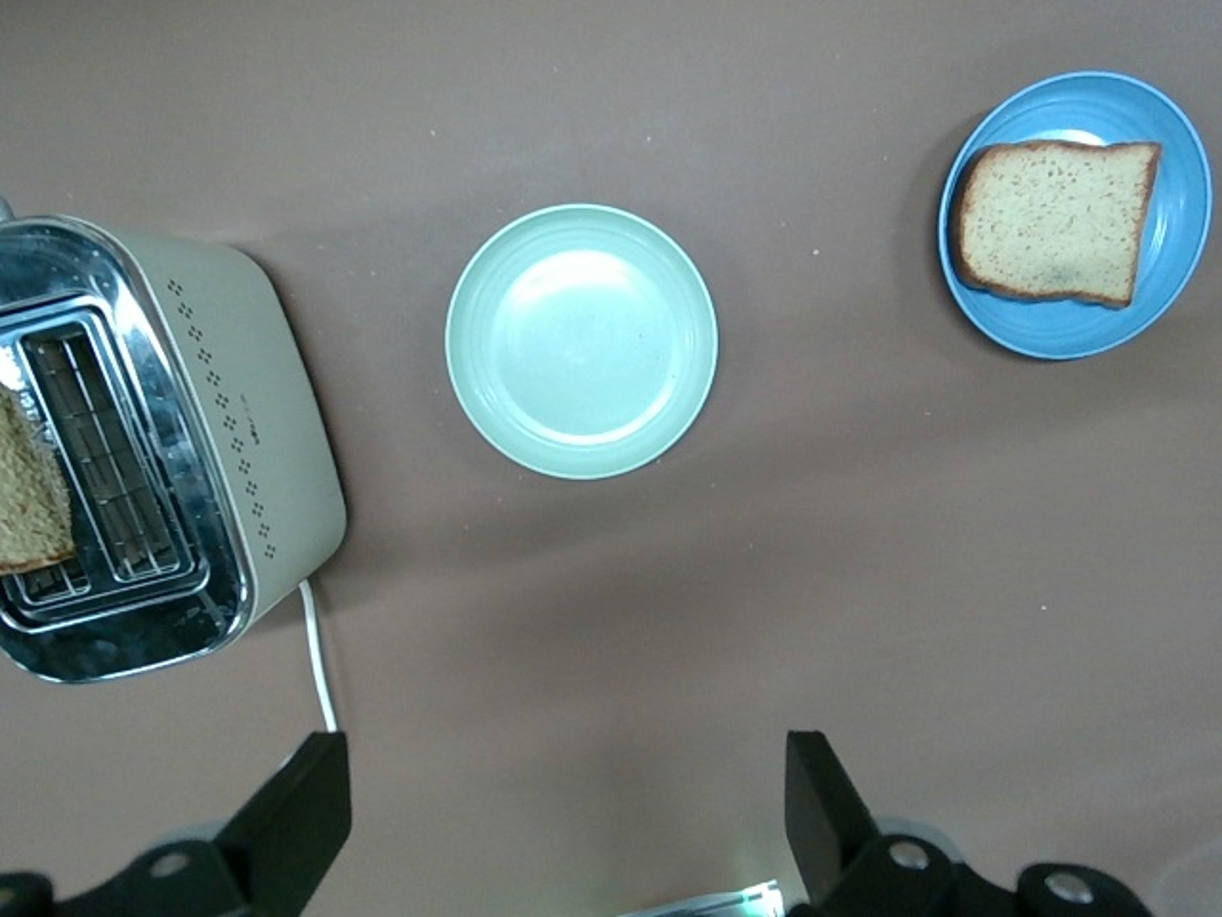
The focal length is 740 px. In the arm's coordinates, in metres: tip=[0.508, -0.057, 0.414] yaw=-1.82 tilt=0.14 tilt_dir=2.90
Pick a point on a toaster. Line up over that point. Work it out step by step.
Toaster: pixel (149, 358)
Where the gripper would land: (602, 424)
Error right in the picture ≈ -0.231 m
Error up in the picture ≈ 0.071 m
Picture right, in the arm's axes = (cos(yaw), sin(yaw)) = (cos(-1.82), sin(-1.82)) = (-0.247, -0.969)
Picture up, in the arm's axes = (-sin(yaw), cos(yaw)) = (0.969, -0.247)
Move = error right × picture right + error up × picture up = -0.231 × (-0.247, -0.969) + 0.071 × (0.969, -0.247) = (0.126, 0.206) m
New position = tip + move = (0.508, -0.057) + (0.126, 0.206) = (0.634, 0.149) m
Distance to move = √(0.126² + 0.206²) = 0.241 m
Lined up already (within 0.02 m)? 0.241 ≥ 0.02, so no
